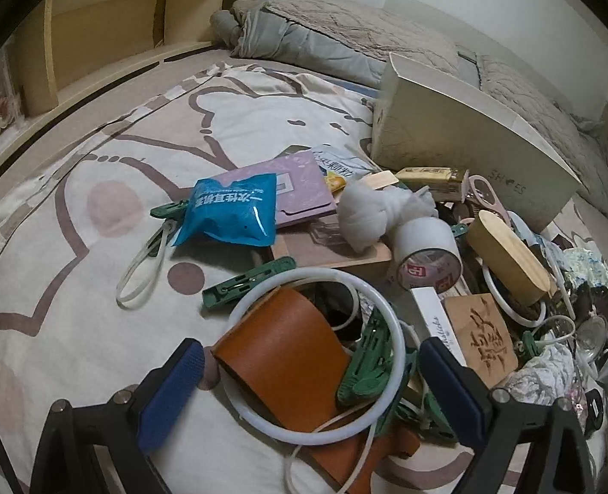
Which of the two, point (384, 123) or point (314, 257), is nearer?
point (314, 257)

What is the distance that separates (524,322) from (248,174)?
0.793 ft

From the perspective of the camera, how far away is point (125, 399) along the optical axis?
0.059m

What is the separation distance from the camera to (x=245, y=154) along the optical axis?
9.63 inches

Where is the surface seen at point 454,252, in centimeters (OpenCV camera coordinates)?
(8.6, 0.2, 13.3)

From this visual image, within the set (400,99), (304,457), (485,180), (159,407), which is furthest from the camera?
(400,99)

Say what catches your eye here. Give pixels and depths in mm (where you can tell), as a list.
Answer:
- tape roll [430, 251]: 133 mm
- purple card [300, 187]: 180 mm
- cartoon bedsheet [77, 273]
- wooden oval box [508, 260]: 157 mm
- blue packet [229, 213]: 153 mm
- white hoop [381, 315]

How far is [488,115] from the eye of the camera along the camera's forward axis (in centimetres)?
39.4

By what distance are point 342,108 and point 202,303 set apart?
407 mm

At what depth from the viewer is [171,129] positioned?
0.245 metres

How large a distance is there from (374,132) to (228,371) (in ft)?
1.102

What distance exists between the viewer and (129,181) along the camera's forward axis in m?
0.181

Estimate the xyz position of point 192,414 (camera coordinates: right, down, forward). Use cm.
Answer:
(-5.1, 7.3, 9.2)

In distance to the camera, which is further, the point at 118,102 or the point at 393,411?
the point at 118,102

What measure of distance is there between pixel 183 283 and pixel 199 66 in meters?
0.633

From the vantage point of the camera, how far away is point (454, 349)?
4.47 inches

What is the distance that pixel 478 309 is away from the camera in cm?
14.3

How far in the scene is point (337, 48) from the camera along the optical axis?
0.611 metres
